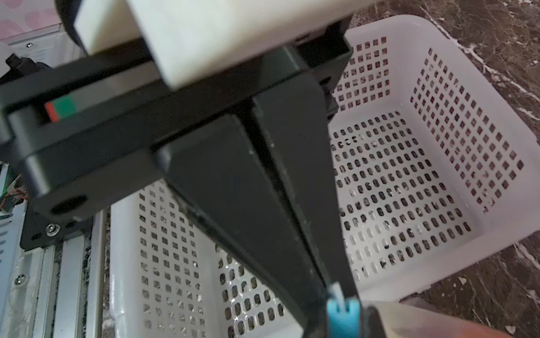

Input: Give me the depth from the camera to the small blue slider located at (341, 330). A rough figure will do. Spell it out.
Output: Ninety-one millimetres.
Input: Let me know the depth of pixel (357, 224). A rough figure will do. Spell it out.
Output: Three hundred ninety-three millimetres.
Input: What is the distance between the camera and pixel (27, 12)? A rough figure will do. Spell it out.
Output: Six hundred ninety-four millimetres.
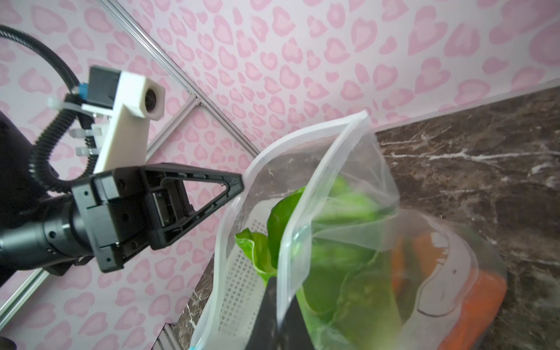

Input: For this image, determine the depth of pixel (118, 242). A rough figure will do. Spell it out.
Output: One hundred thirty-eight millimetres.
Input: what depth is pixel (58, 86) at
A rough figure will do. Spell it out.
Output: Five hundred seventy-one millimetres.
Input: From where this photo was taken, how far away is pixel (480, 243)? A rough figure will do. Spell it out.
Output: Two hundred eighty-seven millimetres.
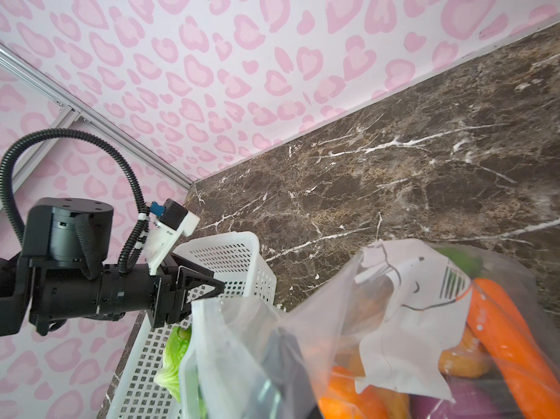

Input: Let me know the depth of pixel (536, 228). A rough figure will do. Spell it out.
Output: Two hundred fifty-three millimetres.
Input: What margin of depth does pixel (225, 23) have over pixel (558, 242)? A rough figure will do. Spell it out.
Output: Two hundred thirty-two millimetres.
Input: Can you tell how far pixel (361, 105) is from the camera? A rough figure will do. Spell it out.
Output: Five hundred twenty-five millimetres.
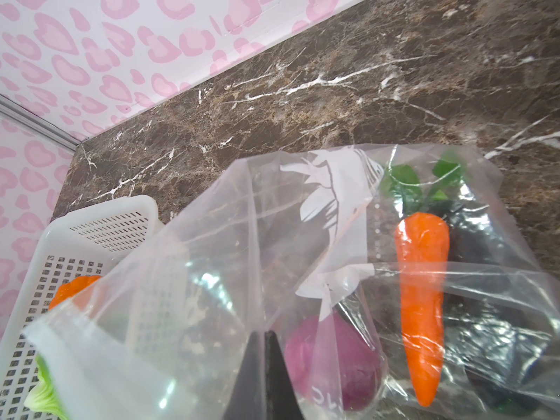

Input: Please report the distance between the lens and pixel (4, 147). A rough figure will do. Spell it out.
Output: Five hundred fifty-seven millimetres.
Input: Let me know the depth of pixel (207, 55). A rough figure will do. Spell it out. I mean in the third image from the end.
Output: Six hundred eighty-three millimetres.
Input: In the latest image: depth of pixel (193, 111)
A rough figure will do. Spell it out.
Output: Four hundred seventy-seven millimetres.
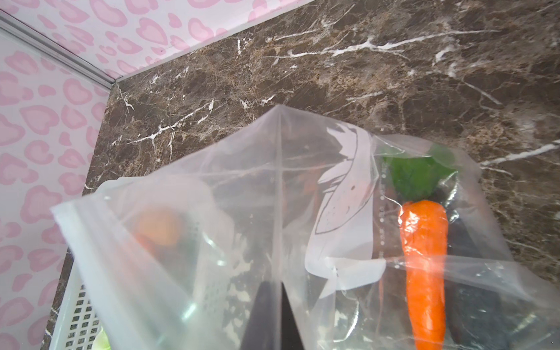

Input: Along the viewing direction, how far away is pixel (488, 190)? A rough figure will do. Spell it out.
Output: Two hundred forty-five millimetres.
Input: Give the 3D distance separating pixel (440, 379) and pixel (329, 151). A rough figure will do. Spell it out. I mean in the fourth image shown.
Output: Two hundred thirty-seven millimetres.
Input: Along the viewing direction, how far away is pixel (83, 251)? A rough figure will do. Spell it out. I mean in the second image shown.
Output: One hundred sixty-three millimetres.
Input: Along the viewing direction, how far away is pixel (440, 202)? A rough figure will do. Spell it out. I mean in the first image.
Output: Three hundred eighty-seven millimetres.
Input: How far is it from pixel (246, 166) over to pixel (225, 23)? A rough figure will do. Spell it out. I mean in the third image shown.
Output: Three hundred twenty-nine millimetres.
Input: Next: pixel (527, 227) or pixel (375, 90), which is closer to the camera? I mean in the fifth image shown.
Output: Pixel (527, 227).
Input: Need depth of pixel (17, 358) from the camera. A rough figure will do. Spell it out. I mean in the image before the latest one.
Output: Two hundred ninety-four millimetres.
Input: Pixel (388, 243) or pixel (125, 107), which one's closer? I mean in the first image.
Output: Pixel (125, 107).
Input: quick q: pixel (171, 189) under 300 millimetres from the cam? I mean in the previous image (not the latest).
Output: No.
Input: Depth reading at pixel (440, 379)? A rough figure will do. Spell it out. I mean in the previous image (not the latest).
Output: One hundred ninety-seven millimetres.
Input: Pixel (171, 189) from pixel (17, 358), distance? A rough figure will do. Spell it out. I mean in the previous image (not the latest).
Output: Three hundred six millimetres.
